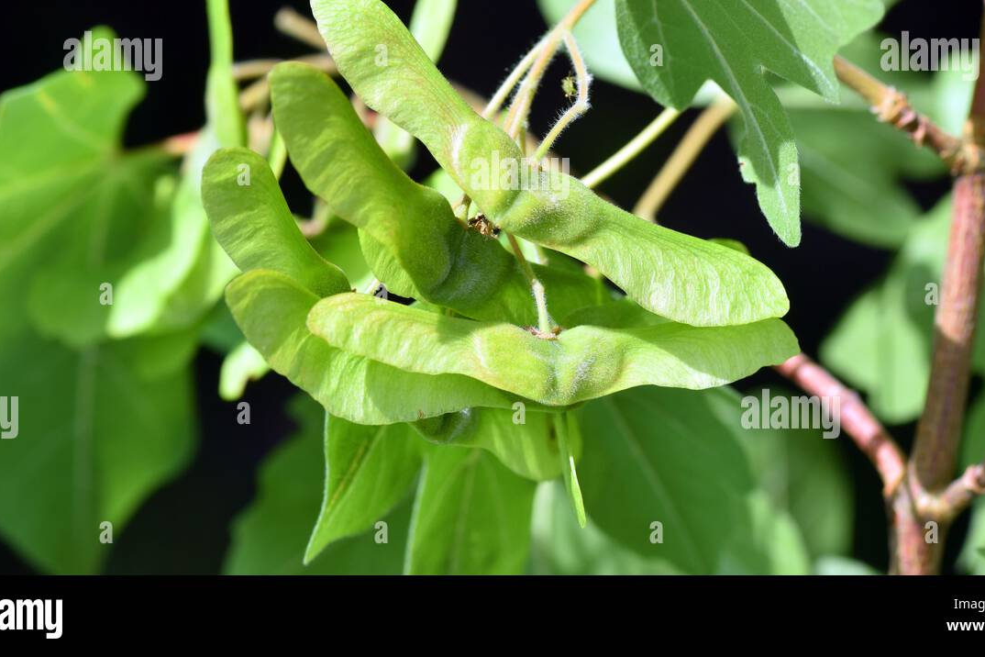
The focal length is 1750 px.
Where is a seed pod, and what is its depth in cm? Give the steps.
Pixel: (538, 194)
Endpoints: (313, 11), (778, 316)
Apparent span = sqrt((778 - 313)^2 + (316 - 11)^2) = 556 px
True span ≈ 5.7 cm
Distance = focal length * true span / apparent span = 1750 * 5.7 / 556 = 17.9 cm
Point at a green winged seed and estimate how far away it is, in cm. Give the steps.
Pixel: (547, 359)
Endpoints: (312, 330), (794, 351)
Apparent span = sqrt((794 - 312)^2 + (351 - 330)^2) = 482 px
True span ≈ 5.0 cm
Distance = focal length * true span / apparent span = 1750 * 5.0 / 482 = 18.2 cm
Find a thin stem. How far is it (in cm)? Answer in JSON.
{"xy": [548, 52], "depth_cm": 19.8}
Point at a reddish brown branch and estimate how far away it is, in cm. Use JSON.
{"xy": [972, 203], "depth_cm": 22.8}
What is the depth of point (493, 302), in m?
0.191
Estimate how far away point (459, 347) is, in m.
0.179
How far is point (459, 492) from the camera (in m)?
0.222
